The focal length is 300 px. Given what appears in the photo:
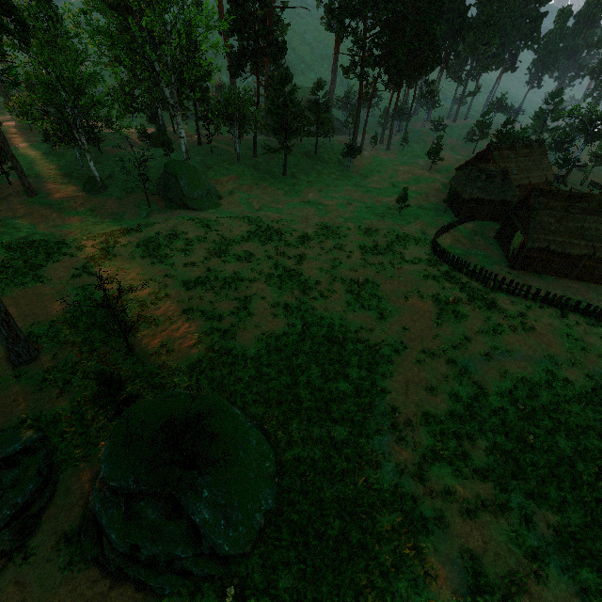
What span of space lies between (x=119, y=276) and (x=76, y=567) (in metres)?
20.2

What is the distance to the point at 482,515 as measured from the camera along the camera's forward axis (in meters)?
12.9

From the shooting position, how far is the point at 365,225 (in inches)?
1519

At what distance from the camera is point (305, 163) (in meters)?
54.1

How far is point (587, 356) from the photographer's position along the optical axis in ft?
64.2

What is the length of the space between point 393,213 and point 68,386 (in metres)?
40.0

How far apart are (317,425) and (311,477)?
261 cm

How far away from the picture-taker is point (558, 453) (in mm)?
15320

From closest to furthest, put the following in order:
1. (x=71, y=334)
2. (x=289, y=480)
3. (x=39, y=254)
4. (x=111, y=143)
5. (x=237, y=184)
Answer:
(x=289, y=480) → (x=71, y=334) → (x=39, y=254) → (x=237, y=184) → (x=111, y=143)

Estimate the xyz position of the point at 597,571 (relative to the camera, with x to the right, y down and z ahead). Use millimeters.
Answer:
(11369, 10360, 11531)

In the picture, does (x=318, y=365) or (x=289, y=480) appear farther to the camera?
(x=318, y=365)

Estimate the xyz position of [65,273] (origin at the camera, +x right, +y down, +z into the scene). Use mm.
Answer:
(-20292, -2390, 25922)

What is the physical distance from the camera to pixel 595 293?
100 feet

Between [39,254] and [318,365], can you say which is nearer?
[318,365]

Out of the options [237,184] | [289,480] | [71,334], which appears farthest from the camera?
[237,184]

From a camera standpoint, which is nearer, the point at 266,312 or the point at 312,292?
the point at 266,312

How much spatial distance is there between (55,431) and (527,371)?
1058 inches

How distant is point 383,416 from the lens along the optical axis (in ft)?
55.4

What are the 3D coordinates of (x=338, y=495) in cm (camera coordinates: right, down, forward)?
(168, 876, 1357)

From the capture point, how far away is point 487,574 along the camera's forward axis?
11305mm

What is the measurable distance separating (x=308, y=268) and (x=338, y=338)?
31.4 ft

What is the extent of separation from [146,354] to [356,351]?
1367cm

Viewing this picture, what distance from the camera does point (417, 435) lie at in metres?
16.0
